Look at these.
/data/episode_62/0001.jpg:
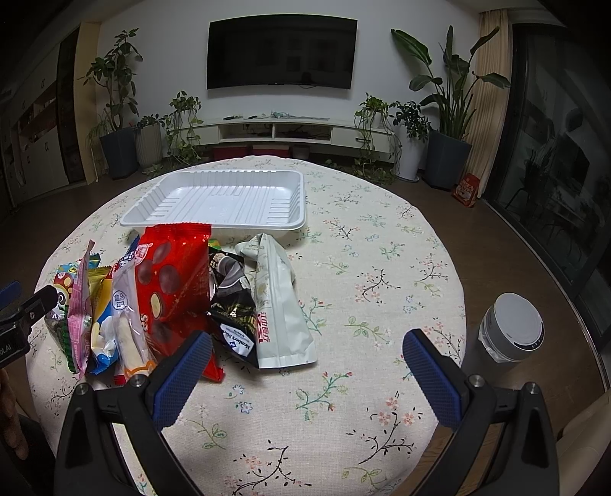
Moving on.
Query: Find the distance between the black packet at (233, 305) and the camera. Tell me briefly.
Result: 6.5 in.
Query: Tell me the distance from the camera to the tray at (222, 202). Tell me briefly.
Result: The camera is 14.2 in from the tray at (222, 202).
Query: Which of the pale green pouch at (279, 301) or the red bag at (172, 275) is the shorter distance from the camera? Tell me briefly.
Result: The red bag is nearer the lens.
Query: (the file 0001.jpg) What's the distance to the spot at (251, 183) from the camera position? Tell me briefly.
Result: That's 16.2 in.
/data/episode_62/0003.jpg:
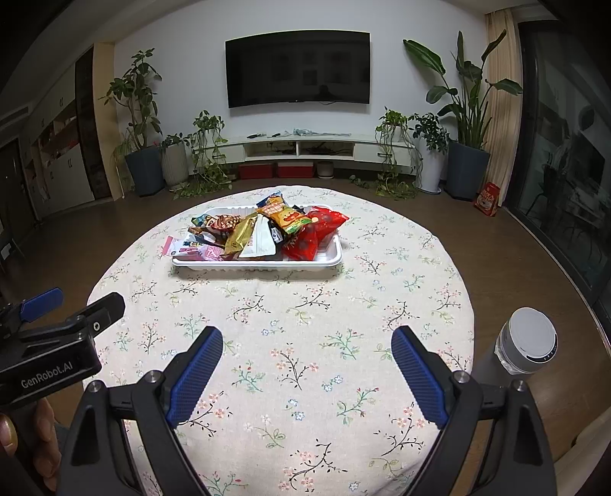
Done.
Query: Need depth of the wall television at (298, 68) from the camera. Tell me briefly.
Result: That's 62.9 in.
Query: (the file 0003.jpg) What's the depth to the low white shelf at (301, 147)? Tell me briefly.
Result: 77.4 in from the camera.
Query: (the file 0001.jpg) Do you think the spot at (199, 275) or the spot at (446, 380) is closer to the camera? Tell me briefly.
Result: The spot at (446, 380) is closer.
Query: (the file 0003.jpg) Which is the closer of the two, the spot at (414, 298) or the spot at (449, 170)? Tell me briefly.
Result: Going with the spot at (414, 298).
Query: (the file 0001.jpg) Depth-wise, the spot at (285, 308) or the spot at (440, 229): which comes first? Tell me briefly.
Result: Looks like the spot at (285, 308).
